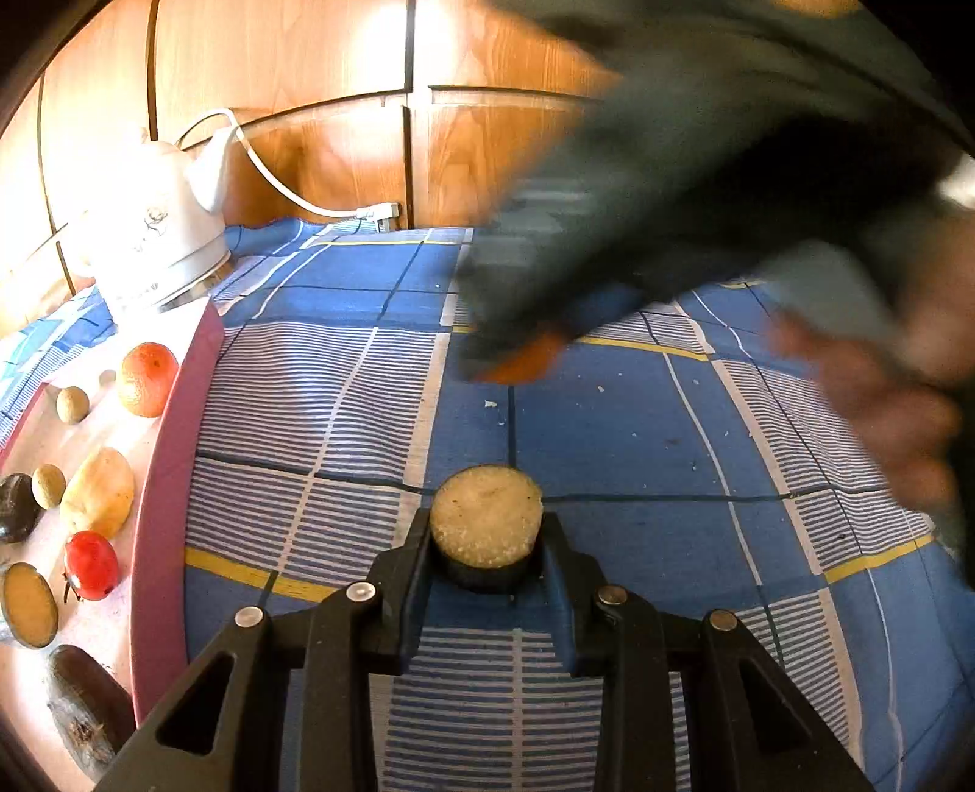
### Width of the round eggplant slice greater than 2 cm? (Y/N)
Y.

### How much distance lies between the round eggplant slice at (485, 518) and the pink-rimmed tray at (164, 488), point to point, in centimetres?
Measured in 3D, the distance from the round eggplant slice to the pink-rimmed tray is 11.6 cm.

